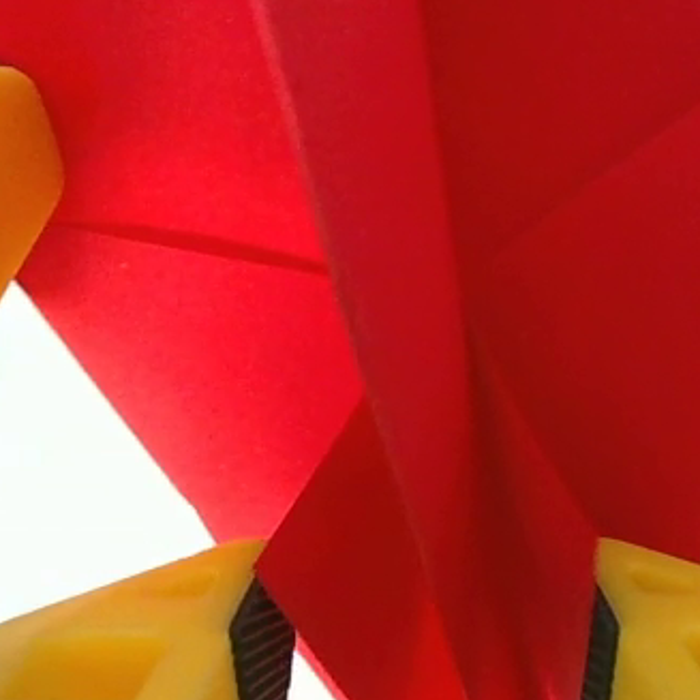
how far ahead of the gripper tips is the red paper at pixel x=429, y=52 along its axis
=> 2.5 cm
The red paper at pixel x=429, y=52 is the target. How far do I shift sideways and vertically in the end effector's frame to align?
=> right 0.1 cm, up 5.3 cm
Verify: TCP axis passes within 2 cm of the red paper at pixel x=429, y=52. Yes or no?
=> no
